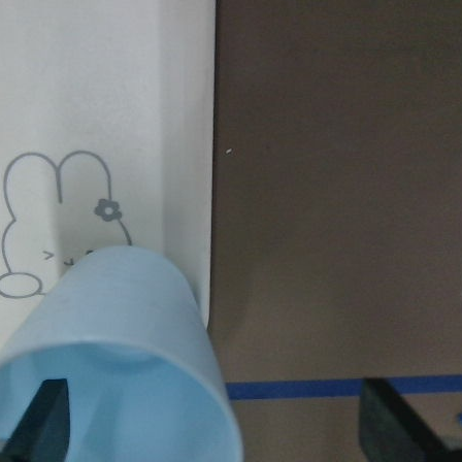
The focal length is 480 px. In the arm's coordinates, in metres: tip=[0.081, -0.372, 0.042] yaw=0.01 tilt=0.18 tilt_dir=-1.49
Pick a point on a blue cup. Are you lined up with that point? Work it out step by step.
Blue cup: at (118, 329)
Where the gripper would land: (219, 387)
Gap right in the picture: about -0.028 m
Gap up in the picture: about 0.039 m
Picture right, in the arm's axes = (cos(yaw), sin(yaw)) = (cos(0.01), sin(0.01)) = (1.000, 0.010)
Picture up, in the arm's axes = (-sin(yaw), cos(yaw)) = (-0.010, 1.000)
Move = gap right * picture right + gap up * picture up = -0.028 * (1.000, 0.010) + 0.039 * (-0.010, 1.000) = (-0.028, 0.039) m
Goal = tip + move = (0.081, -0.372) + (-0.028, 0.039) = (0.053, -0.333) m
Distance to move = sqrt((-0.028)^2 + 0.039^2) = 0.048 m
Lined up (within 0.02 m)? 0.048 >= 0.02, so no
